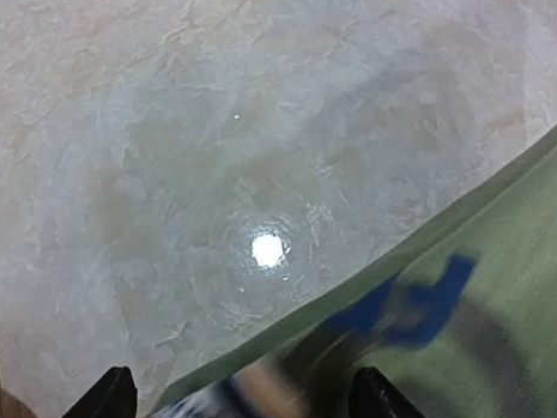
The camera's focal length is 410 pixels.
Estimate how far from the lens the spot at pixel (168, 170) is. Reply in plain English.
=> The spot at pixel (168, 170) sits about 27.2cm away.
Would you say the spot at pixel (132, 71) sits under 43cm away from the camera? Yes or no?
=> yes
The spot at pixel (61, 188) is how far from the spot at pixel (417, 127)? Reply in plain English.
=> About 26.4cm.
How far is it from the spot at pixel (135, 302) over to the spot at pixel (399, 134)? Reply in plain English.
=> The distance is about 21.5cm.
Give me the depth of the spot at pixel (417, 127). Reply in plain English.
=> 28.4cm, roughly.
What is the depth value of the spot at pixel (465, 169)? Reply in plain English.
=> Looks like 27.6cm.
